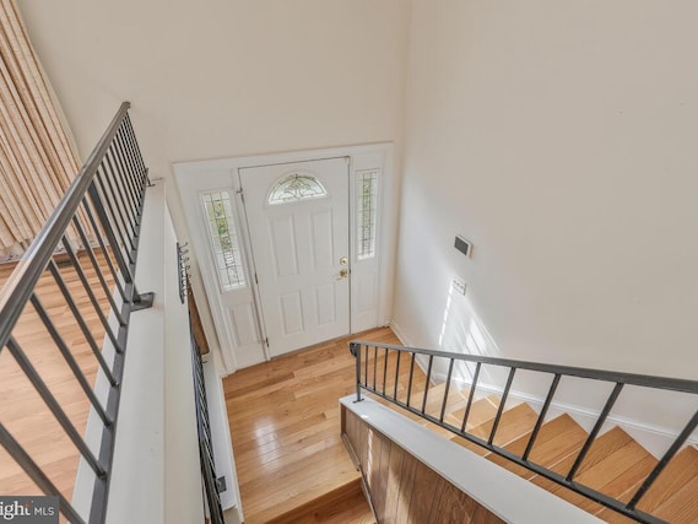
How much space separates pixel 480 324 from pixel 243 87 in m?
2.57

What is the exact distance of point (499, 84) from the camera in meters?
2.13

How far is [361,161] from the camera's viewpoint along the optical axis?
3.32 meters

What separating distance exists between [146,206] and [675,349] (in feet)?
9.75

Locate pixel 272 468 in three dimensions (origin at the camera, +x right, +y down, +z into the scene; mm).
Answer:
(-619, 1700, 2945)

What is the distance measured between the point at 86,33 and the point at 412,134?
7.95 ft

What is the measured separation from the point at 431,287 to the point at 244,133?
2.14 metres

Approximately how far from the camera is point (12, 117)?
221 centimetres

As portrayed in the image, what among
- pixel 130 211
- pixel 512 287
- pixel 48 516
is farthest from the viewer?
pixel 512 287

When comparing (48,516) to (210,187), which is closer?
(48,516)

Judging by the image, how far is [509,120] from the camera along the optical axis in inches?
83.1

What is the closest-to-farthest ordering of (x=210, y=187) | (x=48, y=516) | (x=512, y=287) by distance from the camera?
(x=48, y=516)
(x=512, y=287)
(x=210, y=187)

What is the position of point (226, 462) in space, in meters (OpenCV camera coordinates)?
(-0.91, 1.49, 2.68)

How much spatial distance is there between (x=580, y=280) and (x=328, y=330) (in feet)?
9.32

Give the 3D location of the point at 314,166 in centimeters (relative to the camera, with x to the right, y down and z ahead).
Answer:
(-30, -86, 319)

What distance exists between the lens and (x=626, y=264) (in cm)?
161

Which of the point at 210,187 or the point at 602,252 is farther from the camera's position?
the point at 210,187

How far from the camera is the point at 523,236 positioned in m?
2.17

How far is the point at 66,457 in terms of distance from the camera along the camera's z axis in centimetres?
123

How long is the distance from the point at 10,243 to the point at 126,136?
1153mm

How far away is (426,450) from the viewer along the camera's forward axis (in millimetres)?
1538

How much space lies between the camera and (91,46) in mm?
2322

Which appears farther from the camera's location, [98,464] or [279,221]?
[279,221]
